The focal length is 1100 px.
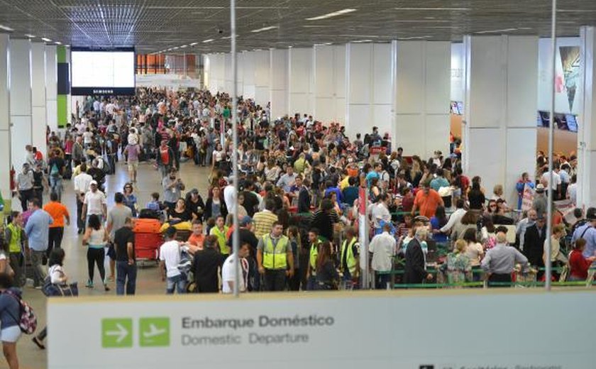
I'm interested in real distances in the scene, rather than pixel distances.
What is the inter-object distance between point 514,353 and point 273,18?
47.4 ft

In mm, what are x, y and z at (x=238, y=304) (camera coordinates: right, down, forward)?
(-367, 740, 6812)

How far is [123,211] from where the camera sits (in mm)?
16812

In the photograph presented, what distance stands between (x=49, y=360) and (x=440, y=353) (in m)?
2.44

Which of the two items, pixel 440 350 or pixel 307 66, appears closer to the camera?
pixel 440 350

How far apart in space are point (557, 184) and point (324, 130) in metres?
13.0

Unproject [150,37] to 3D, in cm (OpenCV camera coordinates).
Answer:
(-450, -450, 3362)

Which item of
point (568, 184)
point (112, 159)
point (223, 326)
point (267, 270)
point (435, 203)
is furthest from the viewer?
point (112, 159)

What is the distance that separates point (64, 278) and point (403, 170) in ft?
39.1

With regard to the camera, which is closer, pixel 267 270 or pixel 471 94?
pixel 267 270

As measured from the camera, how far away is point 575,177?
2475 cm

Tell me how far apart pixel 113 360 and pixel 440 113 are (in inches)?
969

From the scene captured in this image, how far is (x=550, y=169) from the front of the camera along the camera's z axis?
23.9 ft

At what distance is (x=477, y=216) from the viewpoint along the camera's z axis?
17.7 meters

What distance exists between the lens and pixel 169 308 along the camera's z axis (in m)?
6.76

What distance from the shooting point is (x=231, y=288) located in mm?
12742

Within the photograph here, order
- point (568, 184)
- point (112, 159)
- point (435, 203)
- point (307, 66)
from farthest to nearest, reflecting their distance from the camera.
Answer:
1. point (307, 66)
2. point (112, 159)
3. point (568, 184)
4. point (435, 203)

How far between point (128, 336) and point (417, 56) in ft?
81.1

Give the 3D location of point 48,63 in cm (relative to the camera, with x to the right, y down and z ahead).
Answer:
(-970, -471, 4281)

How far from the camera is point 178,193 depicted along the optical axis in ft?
67.8

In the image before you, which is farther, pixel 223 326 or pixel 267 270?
pixel 267 270

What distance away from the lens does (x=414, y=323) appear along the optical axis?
22.9 ft

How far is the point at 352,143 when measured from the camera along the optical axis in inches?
1342
